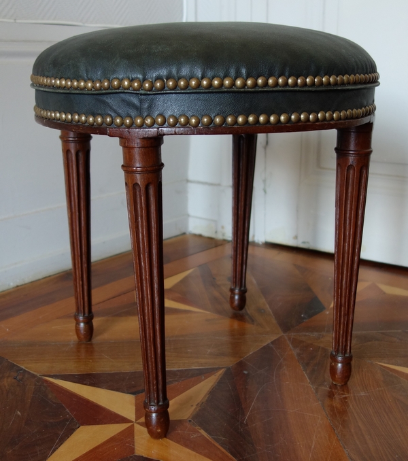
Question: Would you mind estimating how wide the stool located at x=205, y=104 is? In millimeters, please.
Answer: about 386 mm

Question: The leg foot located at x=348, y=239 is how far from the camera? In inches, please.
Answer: about 43 in

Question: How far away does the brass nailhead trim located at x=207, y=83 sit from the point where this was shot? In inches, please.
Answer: about 36 in

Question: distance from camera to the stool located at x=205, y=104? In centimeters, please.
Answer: about 92 cm

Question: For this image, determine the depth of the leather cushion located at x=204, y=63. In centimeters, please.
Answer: about 90 cm

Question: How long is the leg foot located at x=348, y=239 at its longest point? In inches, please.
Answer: about 13 in

